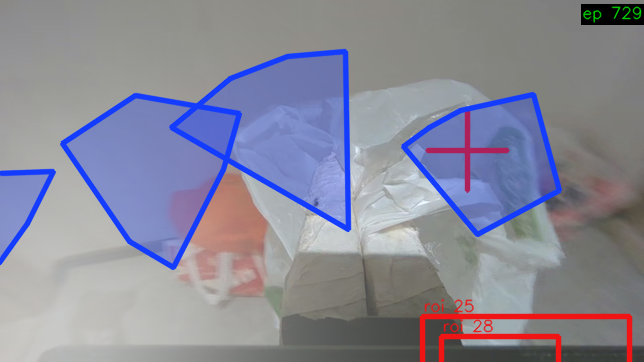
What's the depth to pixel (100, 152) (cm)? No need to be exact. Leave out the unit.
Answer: 74
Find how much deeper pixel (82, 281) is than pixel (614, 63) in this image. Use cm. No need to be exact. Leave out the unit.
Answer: 16
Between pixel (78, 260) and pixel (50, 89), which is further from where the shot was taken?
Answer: pixel (78, 260)
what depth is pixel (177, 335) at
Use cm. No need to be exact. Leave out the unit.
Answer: 81
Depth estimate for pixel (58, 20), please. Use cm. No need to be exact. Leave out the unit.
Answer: 55
